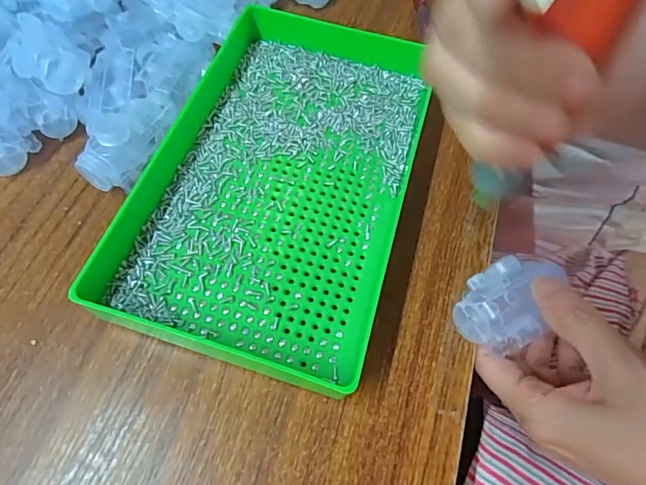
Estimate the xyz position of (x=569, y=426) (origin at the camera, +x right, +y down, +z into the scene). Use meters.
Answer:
(0.116, 0.086, 0.212)

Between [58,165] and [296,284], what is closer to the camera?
[296,284]

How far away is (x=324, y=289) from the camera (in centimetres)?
25.5

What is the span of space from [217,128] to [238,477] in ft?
0.70

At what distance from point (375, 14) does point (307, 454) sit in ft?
1.17

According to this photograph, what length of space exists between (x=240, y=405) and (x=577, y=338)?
0.17 metres

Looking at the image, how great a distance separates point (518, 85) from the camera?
5.82 inches

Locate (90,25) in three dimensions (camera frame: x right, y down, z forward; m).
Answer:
(-0.176, -0.164, 0.324)

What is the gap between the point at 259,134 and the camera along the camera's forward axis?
0.981 feet

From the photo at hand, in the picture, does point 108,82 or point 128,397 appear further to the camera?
point 108,82

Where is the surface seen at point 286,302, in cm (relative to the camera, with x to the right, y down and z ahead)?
(-2.1, 3.4, 24.9)

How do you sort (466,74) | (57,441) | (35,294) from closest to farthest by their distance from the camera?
(466,74) → (57,441) → (35,294)

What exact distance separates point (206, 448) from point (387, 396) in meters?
0.10

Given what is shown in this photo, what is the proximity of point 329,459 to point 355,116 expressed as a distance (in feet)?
0.71

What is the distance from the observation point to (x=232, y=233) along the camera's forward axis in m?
0.27

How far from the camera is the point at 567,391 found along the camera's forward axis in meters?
0.22

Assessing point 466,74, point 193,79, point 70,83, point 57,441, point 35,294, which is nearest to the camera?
point 466,74

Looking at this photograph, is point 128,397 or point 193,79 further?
point 193,79

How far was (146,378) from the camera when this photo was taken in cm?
23.5

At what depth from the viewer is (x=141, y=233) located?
25.8 cm

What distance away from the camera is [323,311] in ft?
0.82

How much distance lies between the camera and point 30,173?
289 mm

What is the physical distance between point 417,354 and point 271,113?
187 mm
